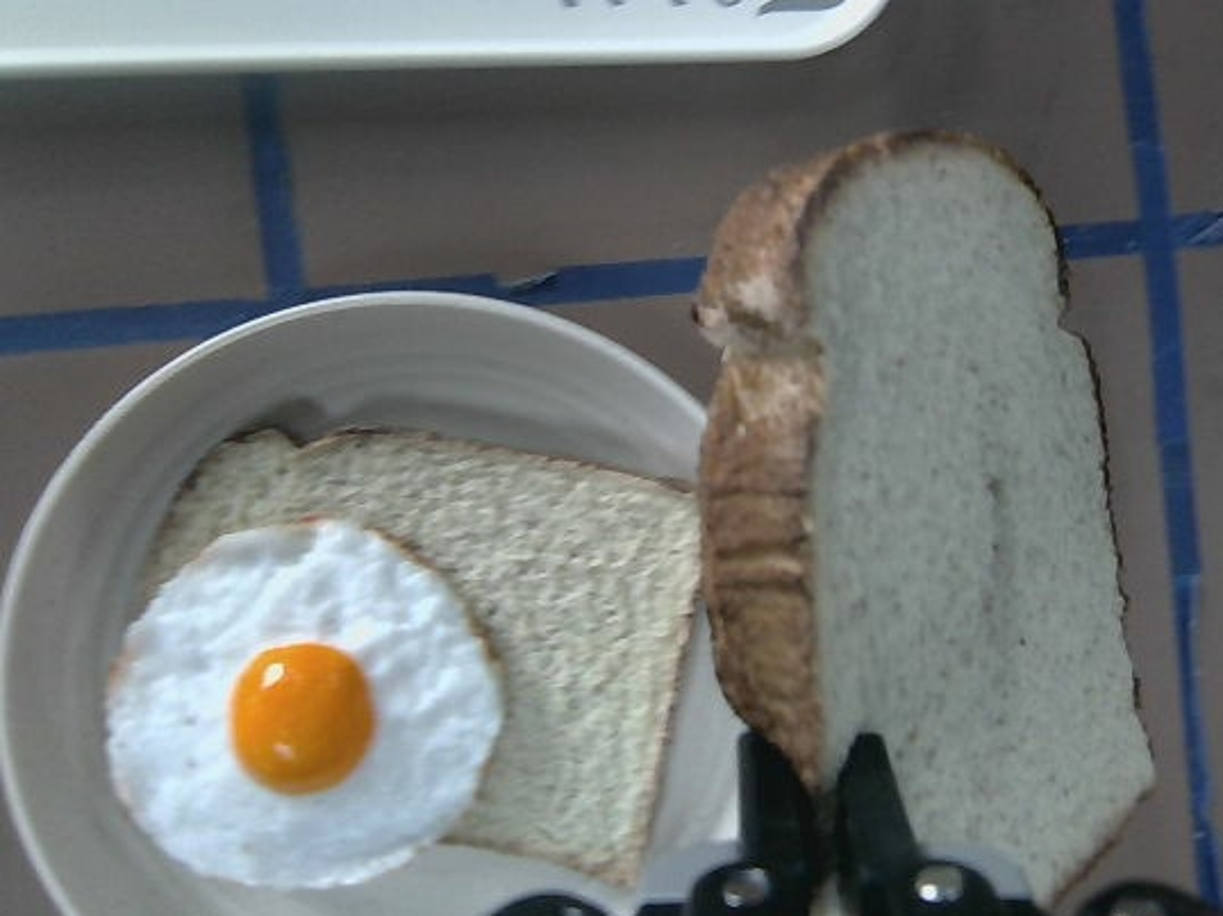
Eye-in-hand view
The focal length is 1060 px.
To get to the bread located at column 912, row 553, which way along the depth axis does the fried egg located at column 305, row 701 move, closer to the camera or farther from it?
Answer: closer
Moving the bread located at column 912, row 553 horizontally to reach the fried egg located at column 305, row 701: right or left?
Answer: left
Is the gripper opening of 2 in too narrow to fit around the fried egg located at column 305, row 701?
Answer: yes
